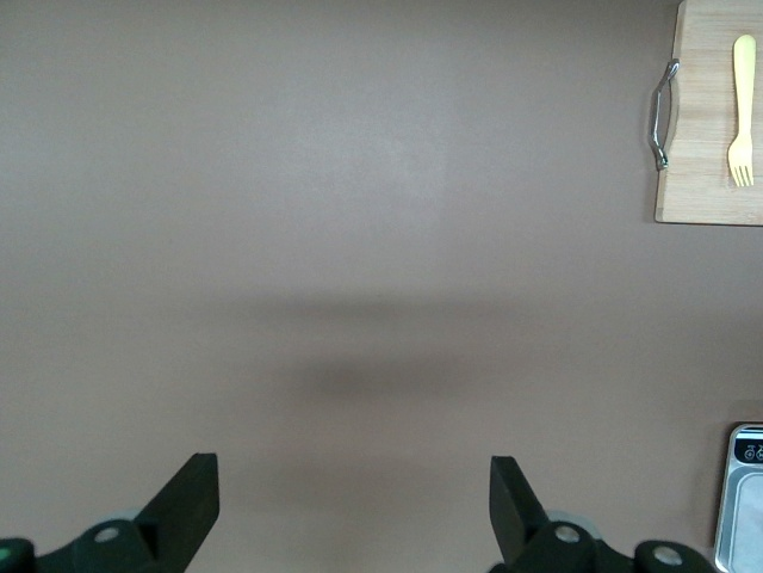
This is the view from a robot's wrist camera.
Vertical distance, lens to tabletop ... 21.4 in
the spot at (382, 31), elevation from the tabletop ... 0.0 in
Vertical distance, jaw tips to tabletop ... 15.4 in
